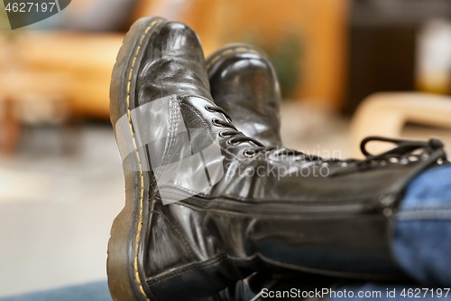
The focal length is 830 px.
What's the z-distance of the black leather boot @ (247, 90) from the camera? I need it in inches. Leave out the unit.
33
